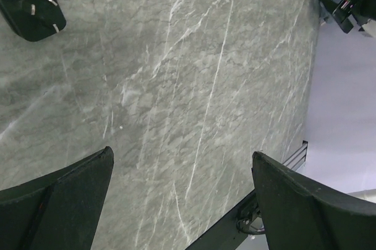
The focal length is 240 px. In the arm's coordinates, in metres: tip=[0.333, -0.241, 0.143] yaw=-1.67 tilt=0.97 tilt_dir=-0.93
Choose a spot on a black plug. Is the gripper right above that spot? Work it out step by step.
Black plug: at (28, 8)
Going straight down, the gripper lands at: (87, 118)
Error right in the picture ~ -0.043 m
Error up in the picture ~ 0.089 m
Picture right, in the arm's axes = (cos(yaw), sin(yaw)) = (cos(-1.67), sin(-1.67)) = (-0.099, -0.995)
Picture up, in the arm's axes = (-sin(yaw), cos(yaw)) = (0.995, -0.099)
Move = error right * picture right + error up * picture up = -0.043 * (-0.099, -0.995) + 0.089 * (0.995, -0.099) = (0.093, 0.034) m
Target = tip + move = (0.333, -0.241) + (0.093, 0.034) = (0.426, -0.207) m
Length of the move = sqrt(0.093**2 + 0.034**2) = 0.099 m
Lined up (within 0.02 m)? 0.099 >= 0.02, so no
